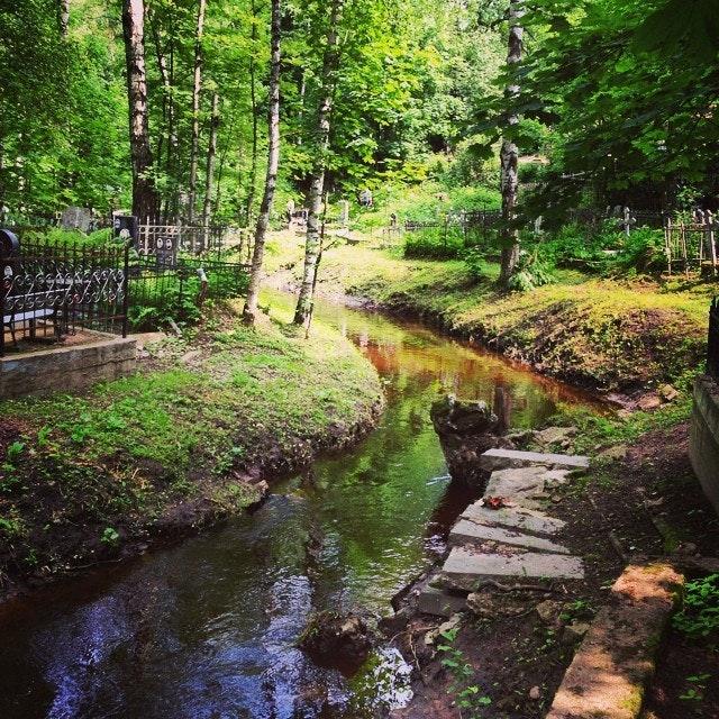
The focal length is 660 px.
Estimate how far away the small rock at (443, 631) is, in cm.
524.6
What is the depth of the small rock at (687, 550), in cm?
514.6
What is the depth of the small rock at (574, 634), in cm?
430.5
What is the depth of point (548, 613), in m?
4.766
